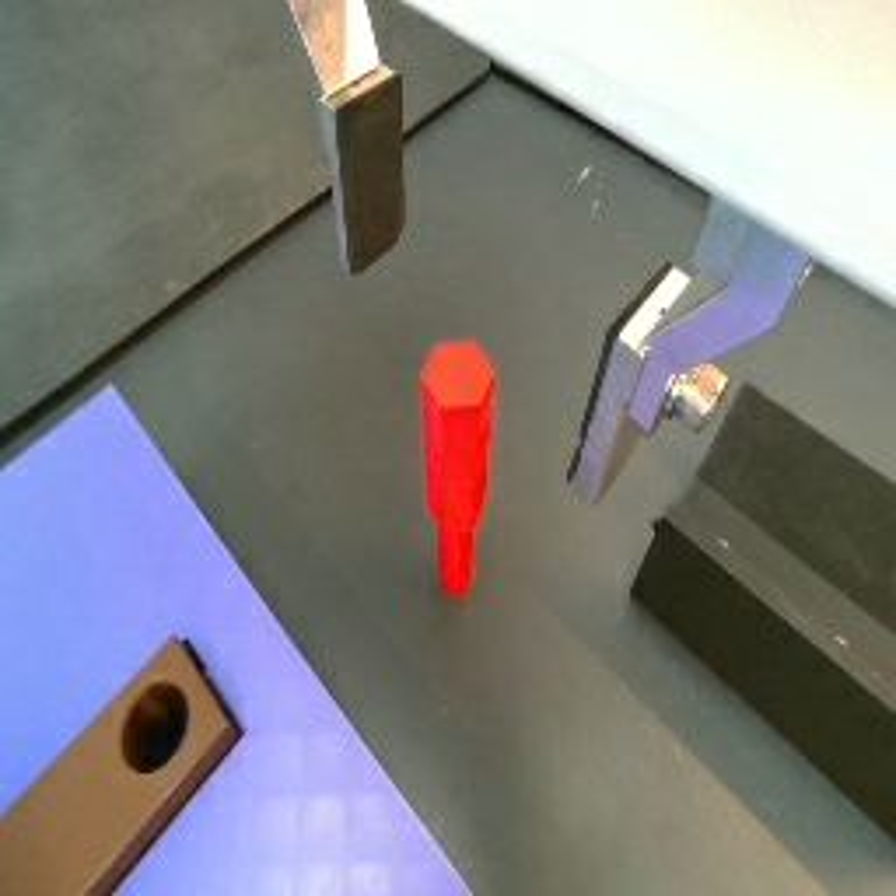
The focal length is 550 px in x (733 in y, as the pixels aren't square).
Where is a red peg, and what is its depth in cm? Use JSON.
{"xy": [460, 379], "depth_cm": 16.5}
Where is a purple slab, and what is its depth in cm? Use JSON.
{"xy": [103, 554], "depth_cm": 19.2}
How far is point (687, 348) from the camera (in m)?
0.103
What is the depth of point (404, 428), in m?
0.285
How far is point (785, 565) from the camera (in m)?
0.238
